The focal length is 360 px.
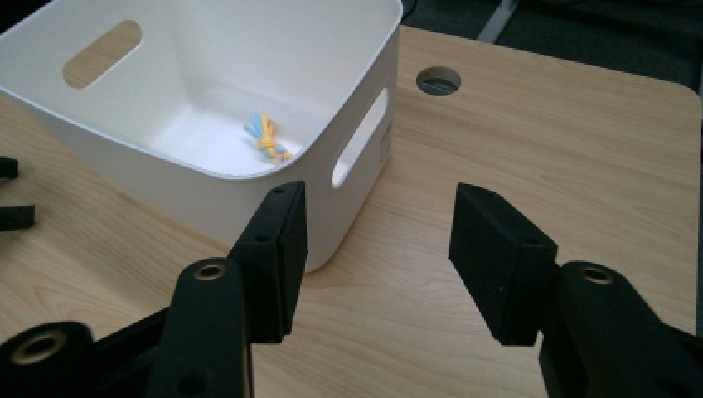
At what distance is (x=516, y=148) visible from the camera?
0.345m

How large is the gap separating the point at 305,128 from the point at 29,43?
8.82 inches

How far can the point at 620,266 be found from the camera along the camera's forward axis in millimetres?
278

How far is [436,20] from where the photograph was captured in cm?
149.0

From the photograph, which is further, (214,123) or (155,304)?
(214,123)

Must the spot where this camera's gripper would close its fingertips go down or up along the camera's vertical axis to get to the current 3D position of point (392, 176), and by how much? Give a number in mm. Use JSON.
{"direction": "up", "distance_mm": 27}

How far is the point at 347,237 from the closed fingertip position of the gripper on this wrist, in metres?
0.198

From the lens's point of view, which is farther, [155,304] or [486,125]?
[486,125]

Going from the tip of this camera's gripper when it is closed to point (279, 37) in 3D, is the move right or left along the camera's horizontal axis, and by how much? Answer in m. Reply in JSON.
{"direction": "left", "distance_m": 0.073}

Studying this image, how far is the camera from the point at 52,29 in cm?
27.8

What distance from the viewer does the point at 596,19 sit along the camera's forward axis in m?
1.437

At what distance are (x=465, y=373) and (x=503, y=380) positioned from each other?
0.083 feet

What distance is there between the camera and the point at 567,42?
1.381 m

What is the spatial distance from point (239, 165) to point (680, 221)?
39.1 cm

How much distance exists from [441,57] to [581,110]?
16.0 cm

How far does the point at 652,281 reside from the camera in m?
0.271

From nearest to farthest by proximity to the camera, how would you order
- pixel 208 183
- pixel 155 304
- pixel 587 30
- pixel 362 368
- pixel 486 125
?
pixel 208 183 < pixel 362 368 < pixel 155 304 < pixel 486 125 < pixel 587 30

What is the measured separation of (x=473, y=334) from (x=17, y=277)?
38.7 centimetres

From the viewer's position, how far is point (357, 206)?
0.980ft

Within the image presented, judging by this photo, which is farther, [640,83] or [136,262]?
[640,83]

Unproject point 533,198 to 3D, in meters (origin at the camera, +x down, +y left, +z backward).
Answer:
(0.000, -0.160, -0.315)

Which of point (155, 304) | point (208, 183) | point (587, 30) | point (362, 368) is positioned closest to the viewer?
point (208, 183)

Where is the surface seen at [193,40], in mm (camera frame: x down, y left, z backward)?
(-162, 162, -368)

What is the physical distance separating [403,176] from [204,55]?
0.245m

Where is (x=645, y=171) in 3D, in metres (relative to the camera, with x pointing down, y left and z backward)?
(-0.024, -0.265, -0.321)

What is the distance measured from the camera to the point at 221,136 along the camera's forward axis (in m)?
0.381

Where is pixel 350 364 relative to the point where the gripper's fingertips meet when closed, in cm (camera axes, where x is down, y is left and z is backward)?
(11.1, 0.9, -14.4)
